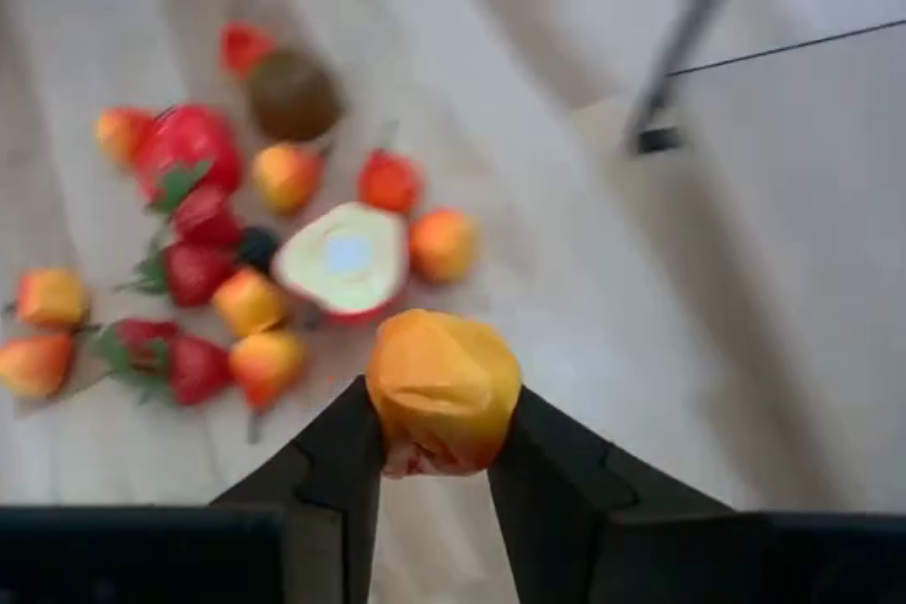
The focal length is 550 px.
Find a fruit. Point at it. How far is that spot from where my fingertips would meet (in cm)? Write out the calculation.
Where the fingertips would meet: at (437, 397), depth ≈ 10.9 cm
Fruit: at (34, 359), depth ≈ 24.9 cm
Ahead = object depth - fingertip depth = 24.9 - 10.9 = 14.0 cm
Right of the fingertips ≈ -17.2 cm
Down from the fingertips ≈ 0.7 cm
Total distance = √(ahead² + right² + down²) = √(14.0² + (-17.2)² + 0.7²) = 22.2 cm
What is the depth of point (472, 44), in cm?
30.2
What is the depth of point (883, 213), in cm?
19.4
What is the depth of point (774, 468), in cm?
21.3
